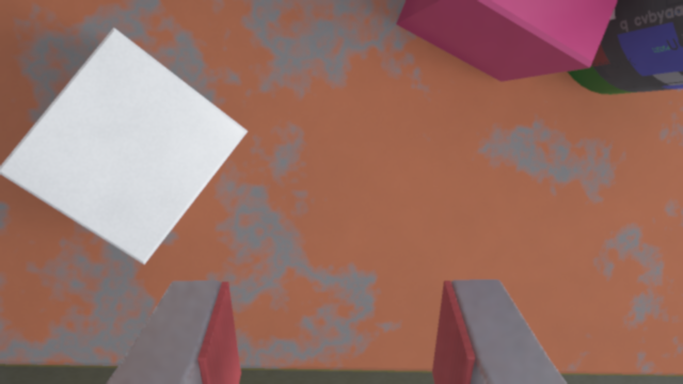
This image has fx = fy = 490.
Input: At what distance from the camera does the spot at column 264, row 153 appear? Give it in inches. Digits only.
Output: 7.1
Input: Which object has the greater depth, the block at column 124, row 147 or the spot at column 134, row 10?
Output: spot at column 134, row 10
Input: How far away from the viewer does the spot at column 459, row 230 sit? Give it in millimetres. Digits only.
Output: 205
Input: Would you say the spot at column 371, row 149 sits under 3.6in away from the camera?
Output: no
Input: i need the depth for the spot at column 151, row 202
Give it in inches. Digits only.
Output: 5.2
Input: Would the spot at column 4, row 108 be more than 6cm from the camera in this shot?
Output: yes
